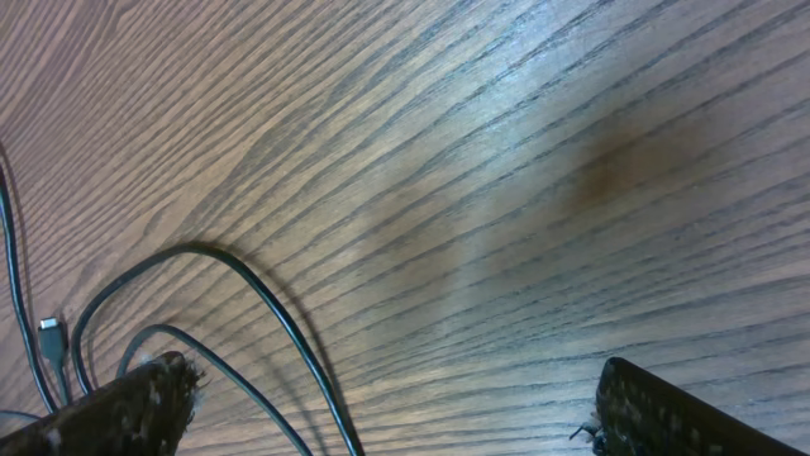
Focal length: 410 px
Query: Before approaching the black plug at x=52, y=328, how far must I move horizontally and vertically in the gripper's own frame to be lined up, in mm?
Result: Left 232 mm / down 102 mm.
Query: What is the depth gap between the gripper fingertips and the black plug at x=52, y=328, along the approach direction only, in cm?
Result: About 14.3 cm.
